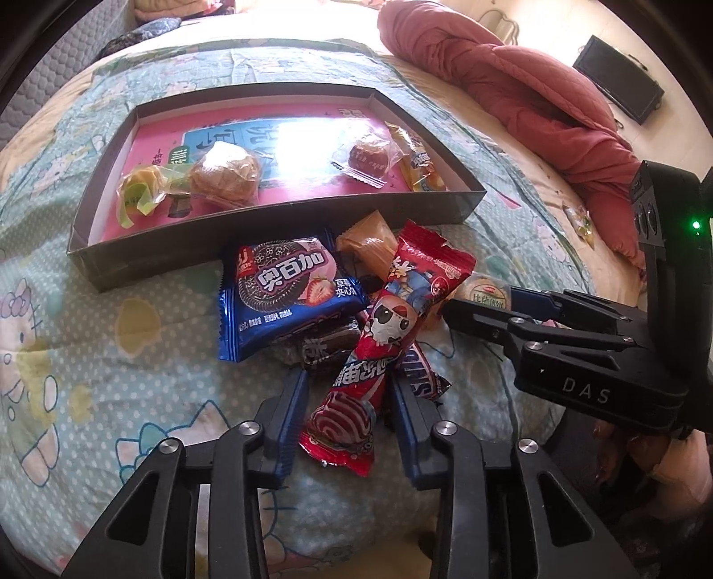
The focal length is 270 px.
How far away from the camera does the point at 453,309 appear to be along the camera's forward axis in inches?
5.83

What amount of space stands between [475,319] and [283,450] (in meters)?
0.113

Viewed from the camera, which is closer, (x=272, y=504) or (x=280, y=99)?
(x=272, y=504)

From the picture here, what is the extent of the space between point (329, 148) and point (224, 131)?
0.106 metres

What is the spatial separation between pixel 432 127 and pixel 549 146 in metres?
0.366

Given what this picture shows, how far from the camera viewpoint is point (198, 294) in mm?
132

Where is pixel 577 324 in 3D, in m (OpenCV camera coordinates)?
(0.149, 0.012, 0.136)

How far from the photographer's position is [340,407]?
10.4cm

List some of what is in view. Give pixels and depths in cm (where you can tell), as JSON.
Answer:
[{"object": "dark brown pack", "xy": [329, 345], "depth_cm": 12.2}, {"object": "orange-tan pack", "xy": [370, 243], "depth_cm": 14.9}, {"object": "red quilt", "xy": [512, 80]}]

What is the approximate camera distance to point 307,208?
0.468ft

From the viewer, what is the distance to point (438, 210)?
0.195 m

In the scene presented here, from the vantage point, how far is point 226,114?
22.3cm

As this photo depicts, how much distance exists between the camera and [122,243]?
10.2 cm

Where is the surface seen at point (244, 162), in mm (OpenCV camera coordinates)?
(-66, -90, 146)

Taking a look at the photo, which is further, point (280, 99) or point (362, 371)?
point (280, 99)

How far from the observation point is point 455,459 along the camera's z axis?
62mm

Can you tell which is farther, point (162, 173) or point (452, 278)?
point (162, 173)

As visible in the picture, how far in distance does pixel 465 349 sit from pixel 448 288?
0.072 metres
